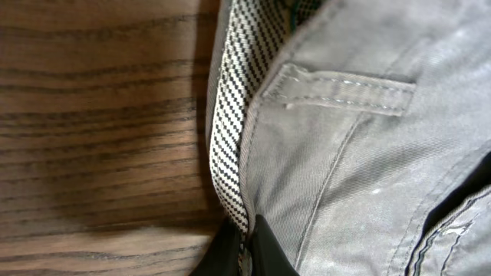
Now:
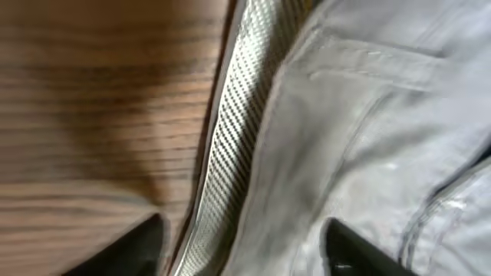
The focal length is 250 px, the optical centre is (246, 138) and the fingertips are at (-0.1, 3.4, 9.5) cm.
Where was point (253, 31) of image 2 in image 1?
[235, 73]
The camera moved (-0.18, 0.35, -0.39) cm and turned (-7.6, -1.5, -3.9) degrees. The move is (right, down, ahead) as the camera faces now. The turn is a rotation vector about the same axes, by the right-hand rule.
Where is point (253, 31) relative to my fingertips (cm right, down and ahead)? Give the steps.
In image 1: (235, 73)
Lens distortion: small
Without the rotation = (235, 73) rotated by (7.6, 1.5, 3.9) degrees = (247, 36)
Disparity in x = 247 - 253 = -6 px, too small to triangulate
Depth by eye: about 8.0 cm
Right of the camera = (x - centre x) * depth / focal length = (253 - 246) * 8.0 / 250 = 0.2 cm
Down from the camera = (y - centre y) * depth / focal length = (31 - 138) * 8.0 / 250 = -3.4 cm
From the fingertips = (right, down, depth) - fingertips = (0.2, -3.4, 8.0) - (-0.1, 3.4, 9.5) = (0.3, -6.8, -1.5) cm
Would the fingertips close on that exact spot? no
